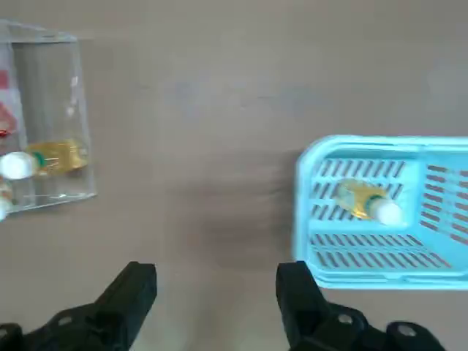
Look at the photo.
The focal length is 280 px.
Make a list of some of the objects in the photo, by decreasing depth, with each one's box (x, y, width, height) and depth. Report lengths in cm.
1. light blue plastic basket: [293, 135, 175, 155], 56.2 cm
2. clear plastic container: [0, 20, 95, 191], 55.1 cm
3. yellow bottle: [0, 139, 88, 40], 49.0 cm
4. yellow bottle: [336, 179, 67, 46], 48.4 cm

